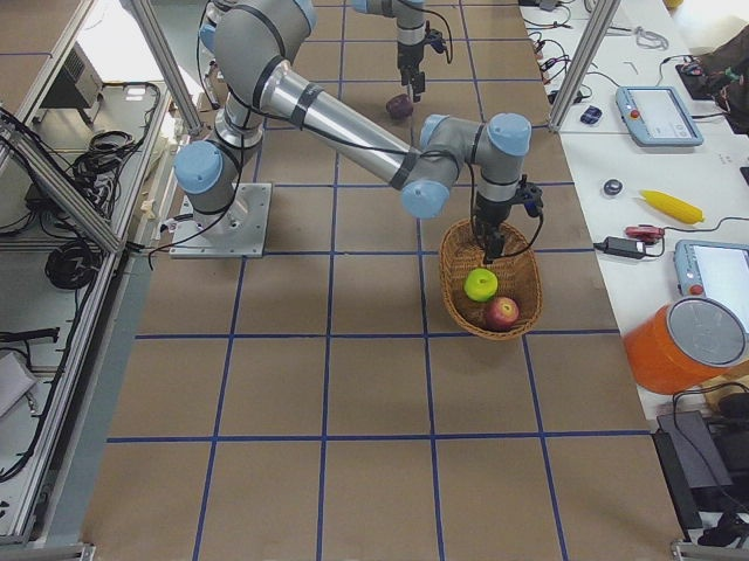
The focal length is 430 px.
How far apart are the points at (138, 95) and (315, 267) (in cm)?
213.3
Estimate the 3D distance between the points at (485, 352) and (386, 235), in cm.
41.5
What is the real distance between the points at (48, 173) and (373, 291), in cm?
131.9
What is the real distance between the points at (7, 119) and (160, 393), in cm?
110.5
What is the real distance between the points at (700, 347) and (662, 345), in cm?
6.6
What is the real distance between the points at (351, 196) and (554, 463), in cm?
85.4
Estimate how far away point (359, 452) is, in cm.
93.2
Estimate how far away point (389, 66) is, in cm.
157.9
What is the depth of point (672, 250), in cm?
125.0
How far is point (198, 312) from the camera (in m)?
1.10
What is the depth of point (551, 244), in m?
1.19
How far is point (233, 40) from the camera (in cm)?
68.6
